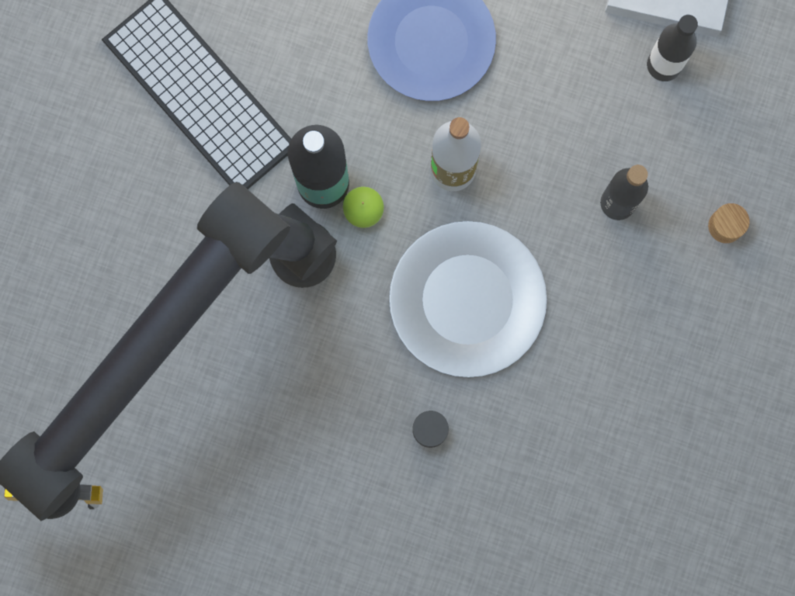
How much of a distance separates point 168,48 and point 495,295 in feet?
2.26

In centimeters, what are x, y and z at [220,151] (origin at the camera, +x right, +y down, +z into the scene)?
(-29.6, -24.5, 272.5)

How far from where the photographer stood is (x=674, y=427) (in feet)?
8.78

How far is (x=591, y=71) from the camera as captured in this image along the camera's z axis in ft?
9.04

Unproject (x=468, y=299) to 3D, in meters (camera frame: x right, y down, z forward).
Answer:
(0.118, 0.002, 2.702)

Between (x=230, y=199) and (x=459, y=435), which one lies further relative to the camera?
(x=459, y=435)

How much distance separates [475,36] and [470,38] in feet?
0.03

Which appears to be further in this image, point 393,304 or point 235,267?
point 393,304

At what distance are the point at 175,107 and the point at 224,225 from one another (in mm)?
670

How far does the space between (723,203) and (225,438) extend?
917mm

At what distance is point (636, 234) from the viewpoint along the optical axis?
8.923ft

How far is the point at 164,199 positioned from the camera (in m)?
2.73

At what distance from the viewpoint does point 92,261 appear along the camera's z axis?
106.91 inches

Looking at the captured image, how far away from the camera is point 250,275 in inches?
106.76

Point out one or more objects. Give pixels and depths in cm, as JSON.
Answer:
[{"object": "bottle", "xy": [455, 154], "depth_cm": 251.6}]

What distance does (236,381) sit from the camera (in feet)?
8.82

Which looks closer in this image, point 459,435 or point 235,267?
point 235,267

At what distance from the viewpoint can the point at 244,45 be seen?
2.76m
